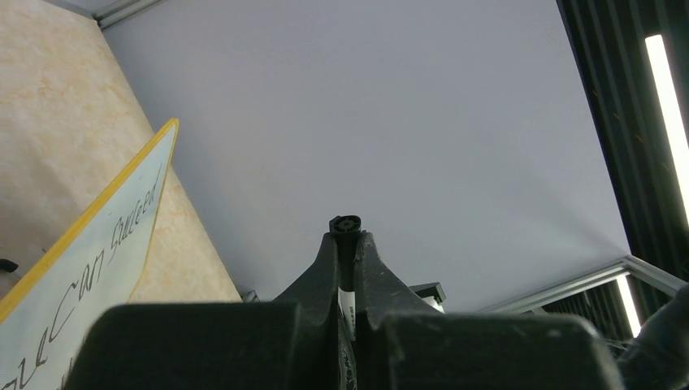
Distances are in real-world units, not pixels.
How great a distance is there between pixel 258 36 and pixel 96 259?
26.06 inches

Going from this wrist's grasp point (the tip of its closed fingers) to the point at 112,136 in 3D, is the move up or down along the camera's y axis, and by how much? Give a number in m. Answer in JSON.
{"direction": "up", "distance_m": 0.129}

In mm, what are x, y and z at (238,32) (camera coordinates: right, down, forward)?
(-257, -372, 801)

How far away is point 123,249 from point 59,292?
137mm

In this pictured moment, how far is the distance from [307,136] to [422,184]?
301 millimetres

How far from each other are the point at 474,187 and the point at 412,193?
15.3 cm

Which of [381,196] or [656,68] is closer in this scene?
[381,196]

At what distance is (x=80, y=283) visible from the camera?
0.889 feet

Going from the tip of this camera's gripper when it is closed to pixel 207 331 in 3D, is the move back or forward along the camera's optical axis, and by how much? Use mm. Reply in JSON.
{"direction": "back", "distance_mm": 117}

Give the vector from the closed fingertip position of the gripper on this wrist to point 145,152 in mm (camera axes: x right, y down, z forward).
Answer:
(-197, -60, 186)

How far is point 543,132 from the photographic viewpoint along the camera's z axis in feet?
2.70

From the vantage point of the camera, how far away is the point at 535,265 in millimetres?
894

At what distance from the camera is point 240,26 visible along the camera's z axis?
0.80 m

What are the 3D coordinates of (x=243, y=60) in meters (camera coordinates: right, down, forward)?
(-0.249, -0.313, 0.814)

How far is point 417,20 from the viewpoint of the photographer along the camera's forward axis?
0.78 metres

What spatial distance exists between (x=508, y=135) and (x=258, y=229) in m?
0.65

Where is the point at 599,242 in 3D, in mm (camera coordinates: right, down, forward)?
(626, 119, 874)

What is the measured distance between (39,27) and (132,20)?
25.0 cm

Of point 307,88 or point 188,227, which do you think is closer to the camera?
point 188,227

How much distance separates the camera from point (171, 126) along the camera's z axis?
0.40 metres

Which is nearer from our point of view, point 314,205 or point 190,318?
point 190,318

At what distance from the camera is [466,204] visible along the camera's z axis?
0.87m

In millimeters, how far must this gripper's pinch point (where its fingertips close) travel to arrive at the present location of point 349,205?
728

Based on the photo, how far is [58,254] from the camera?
213 mm

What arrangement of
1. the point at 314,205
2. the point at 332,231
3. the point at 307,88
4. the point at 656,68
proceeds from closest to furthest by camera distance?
the point at 332,231 < the point at 307,88 < the point at 314,205 < the point at 656,68

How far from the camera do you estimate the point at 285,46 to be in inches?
31.70

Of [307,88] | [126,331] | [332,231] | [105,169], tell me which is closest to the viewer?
[126,331]
